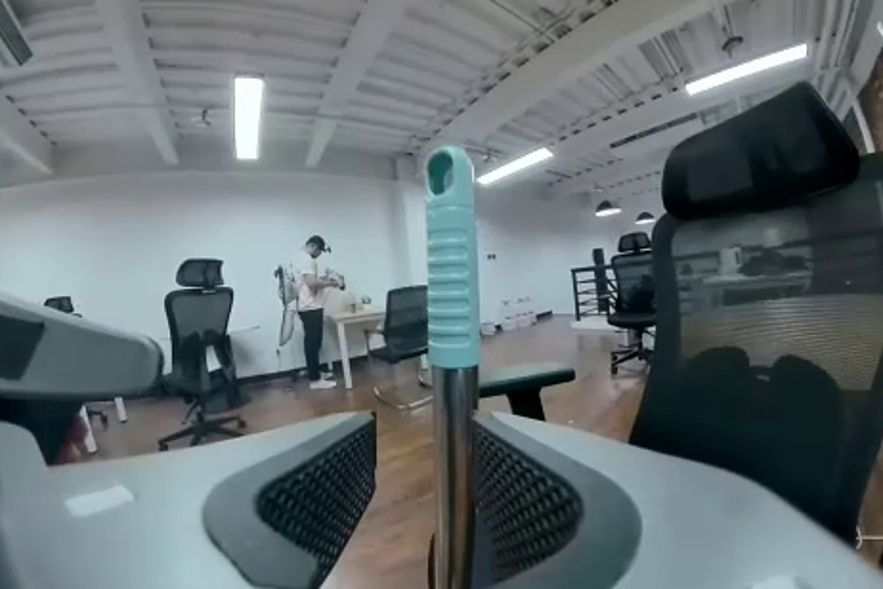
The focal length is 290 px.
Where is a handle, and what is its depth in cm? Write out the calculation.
Position in the image: (448, 345)
Endpoints: (426, 257), (476, 256)
Size in the image = √((476 - 426)² + (257 - 256)²) = 50 px
Physical size ≈ 2.1 cm
Depth = focal length × physical size / size in the image = 290 × 2.1 / 50 = 12.2 cm
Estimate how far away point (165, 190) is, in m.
2.504
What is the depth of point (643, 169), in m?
4.223
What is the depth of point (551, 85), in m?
2.184
